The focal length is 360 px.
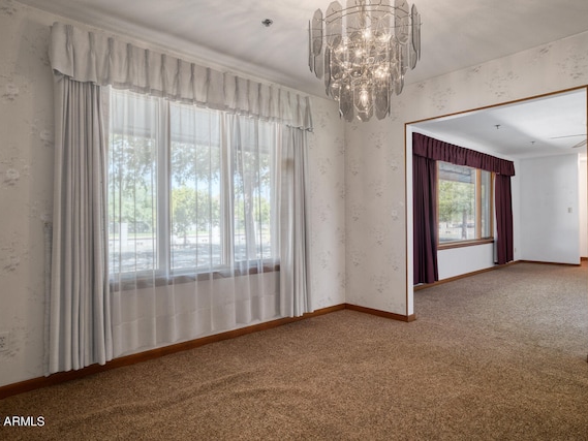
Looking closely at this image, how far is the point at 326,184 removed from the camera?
4.29 m

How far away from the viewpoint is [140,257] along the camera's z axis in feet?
9.33

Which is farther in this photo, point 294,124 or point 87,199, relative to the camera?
point 294,124

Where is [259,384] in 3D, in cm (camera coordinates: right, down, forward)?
(-23, 113, 246)

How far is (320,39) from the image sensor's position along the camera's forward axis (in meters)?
2.07

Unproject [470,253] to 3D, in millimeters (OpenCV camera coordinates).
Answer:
(3451, 646, 6898)

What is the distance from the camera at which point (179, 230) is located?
3053mm

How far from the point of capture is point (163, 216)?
2.95 m

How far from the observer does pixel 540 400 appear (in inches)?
86.4

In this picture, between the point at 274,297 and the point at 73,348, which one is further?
the point at 274,297

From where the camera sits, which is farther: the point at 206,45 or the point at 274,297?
the point at 274,297

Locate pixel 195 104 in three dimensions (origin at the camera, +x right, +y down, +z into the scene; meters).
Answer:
(-0.85, -1.01, 3.12)

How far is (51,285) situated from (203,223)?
119 centimetres

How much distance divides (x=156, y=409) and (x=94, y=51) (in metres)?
2.46

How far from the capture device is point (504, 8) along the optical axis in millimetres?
2462

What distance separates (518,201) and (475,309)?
5.38 meters

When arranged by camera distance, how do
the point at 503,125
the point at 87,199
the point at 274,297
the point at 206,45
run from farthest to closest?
the point at 503,125 → the point at 274,297 → the point at 206,45 → the point at 87,199

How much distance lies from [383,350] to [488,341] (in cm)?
105

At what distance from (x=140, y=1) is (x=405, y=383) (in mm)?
3164

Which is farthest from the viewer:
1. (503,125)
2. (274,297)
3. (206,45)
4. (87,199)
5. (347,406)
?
(503,125)

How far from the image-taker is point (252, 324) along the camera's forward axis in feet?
11.9

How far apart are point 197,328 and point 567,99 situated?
4.91 meters

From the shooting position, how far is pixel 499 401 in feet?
7.18
